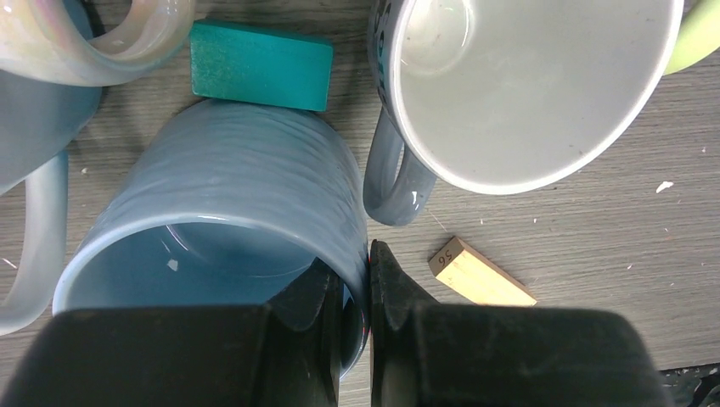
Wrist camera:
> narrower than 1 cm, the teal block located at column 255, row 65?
no
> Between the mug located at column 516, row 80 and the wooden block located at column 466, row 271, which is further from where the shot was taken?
the wooden block
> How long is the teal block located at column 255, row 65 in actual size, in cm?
4.9 cm
